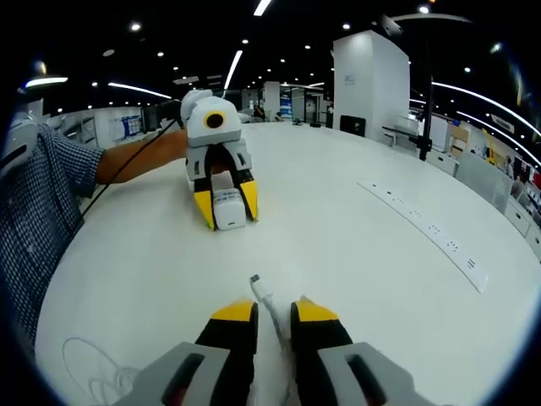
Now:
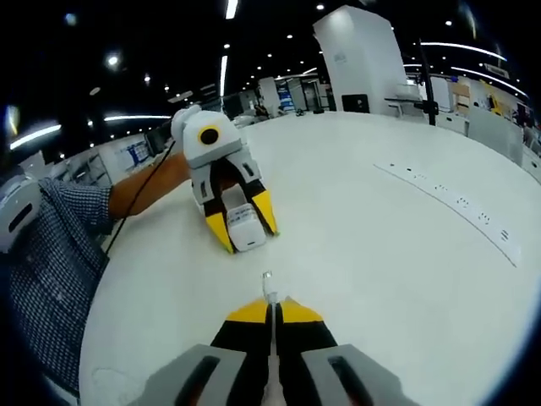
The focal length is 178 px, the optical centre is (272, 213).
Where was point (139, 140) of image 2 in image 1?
[135, 114]
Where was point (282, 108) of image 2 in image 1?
[280, 115]
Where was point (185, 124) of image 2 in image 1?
[195, 105]
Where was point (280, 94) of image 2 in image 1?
[281, 100]
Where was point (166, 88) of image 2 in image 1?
[175, 68]
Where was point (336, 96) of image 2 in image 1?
[336, 114]
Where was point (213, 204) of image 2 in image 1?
[203, 182]
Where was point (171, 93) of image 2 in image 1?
[178, 74]
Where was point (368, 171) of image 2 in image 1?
[351, 185]
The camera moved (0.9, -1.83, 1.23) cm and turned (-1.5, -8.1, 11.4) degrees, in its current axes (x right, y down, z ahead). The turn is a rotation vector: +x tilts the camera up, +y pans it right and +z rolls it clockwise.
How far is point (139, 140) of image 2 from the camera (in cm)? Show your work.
In image 1: (135, 114)
Lens distortion: too large to triangulate
Depth ~ 459.1 cm
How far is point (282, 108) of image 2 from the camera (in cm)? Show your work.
In image 1: (280, 115)
Lens distortion: too large to triangulate
Depth ~ 531.9 cm
